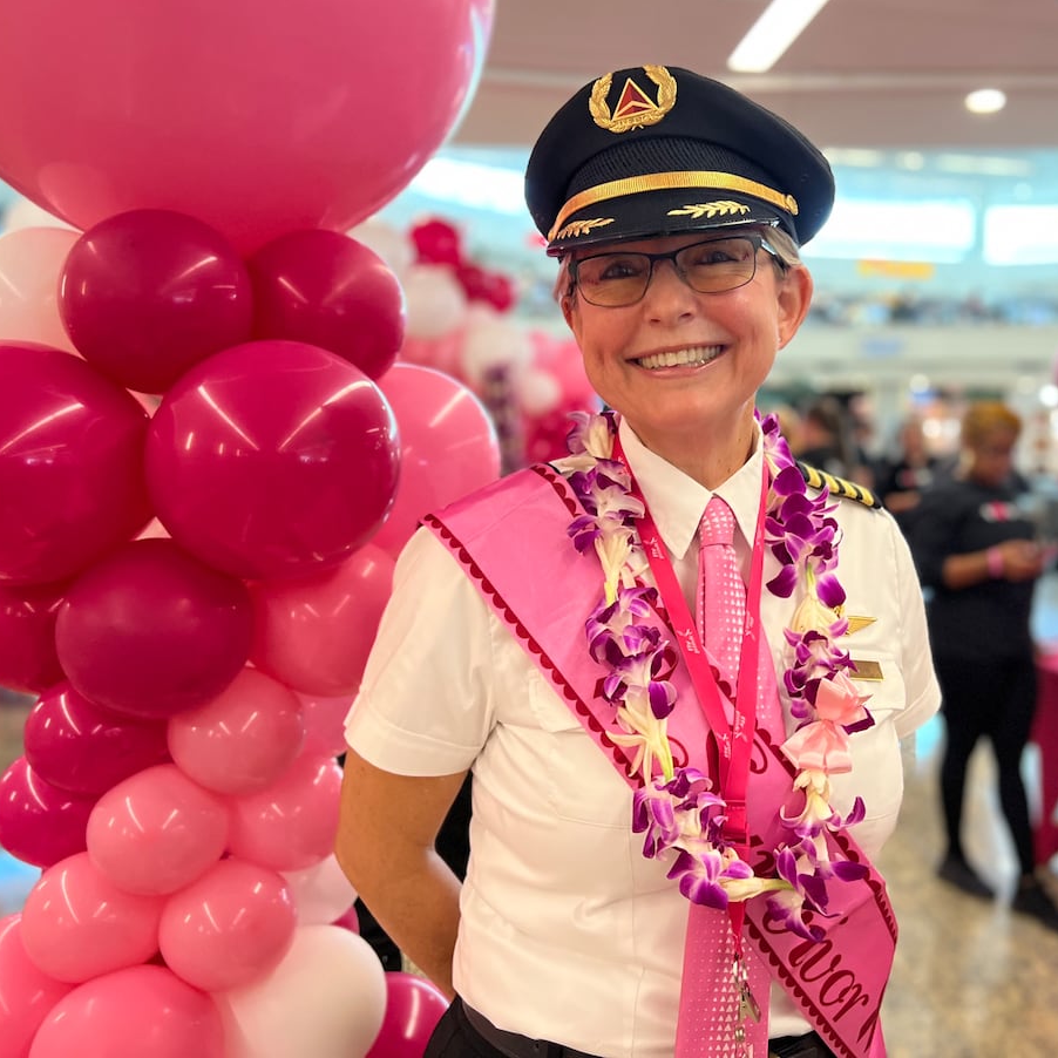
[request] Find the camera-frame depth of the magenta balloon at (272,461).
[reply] 0.923 m.
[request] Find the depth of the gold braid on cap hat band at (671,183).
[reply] 0.884 m.
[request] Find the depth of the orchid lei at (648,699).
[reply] 0.874 m.
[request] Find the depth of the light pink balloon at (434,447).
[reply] 1.160 m.
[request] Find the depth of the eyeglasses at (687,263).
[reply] 0.908 m.
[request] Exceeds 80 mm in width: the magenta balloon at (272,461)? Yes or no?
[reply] Yes.
